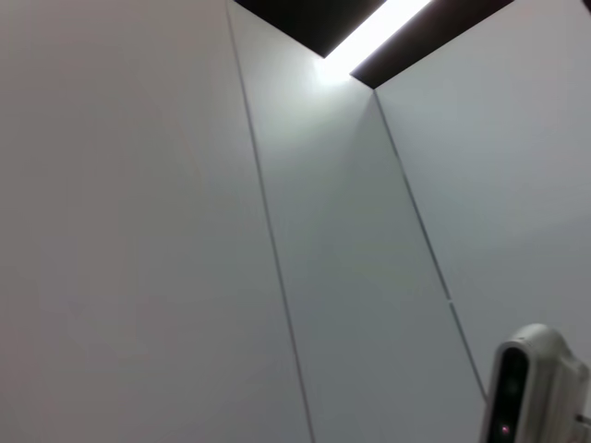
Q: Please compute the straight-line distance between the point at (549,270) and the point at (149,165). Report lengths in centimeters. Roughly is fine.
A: Somewhere around 61 centimeters.
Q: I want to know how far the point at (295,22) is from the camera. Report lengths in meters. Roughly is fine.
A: Estimated at 2.37 meters.
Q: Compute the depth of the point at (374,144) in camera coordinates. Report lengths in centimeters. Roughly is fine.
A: It's 101 centimeters away.
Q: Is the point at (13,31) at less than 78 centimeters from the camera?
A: Yes.
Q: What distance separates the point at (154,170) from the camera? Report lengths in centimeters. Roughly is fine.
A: About 56 centimeters.
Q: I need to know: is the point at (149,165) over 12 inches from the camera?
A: Yes.
